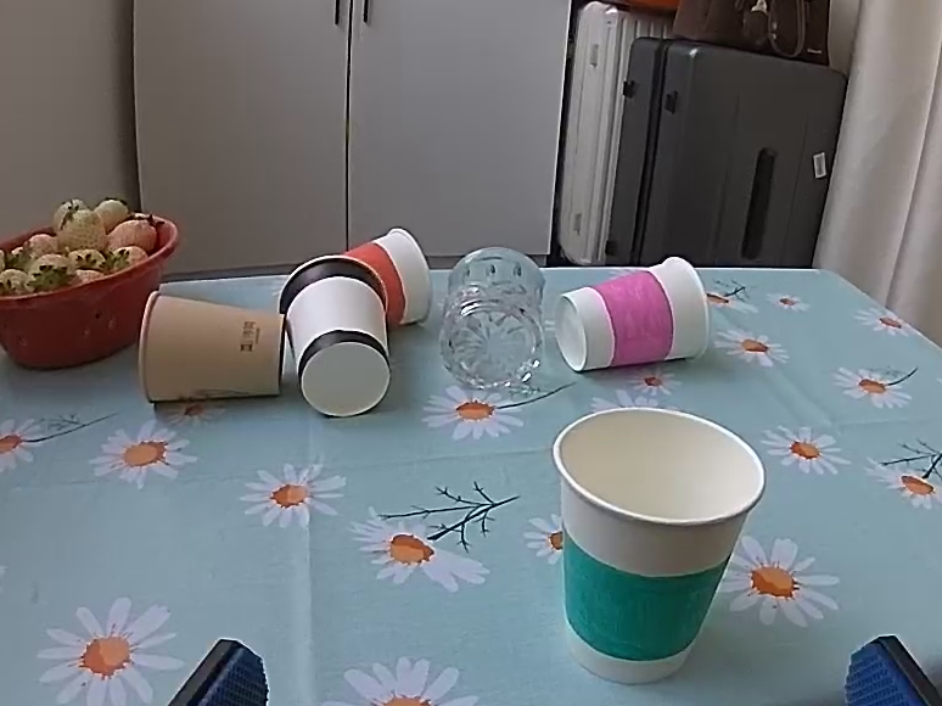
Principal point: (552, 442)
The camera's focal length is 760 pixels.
How is the green-banded paper cup positioned relative to the camera? Give its x, y, z in cm, where the axes are x right, y down, z forward. (3.6, 1.8, 29.6)
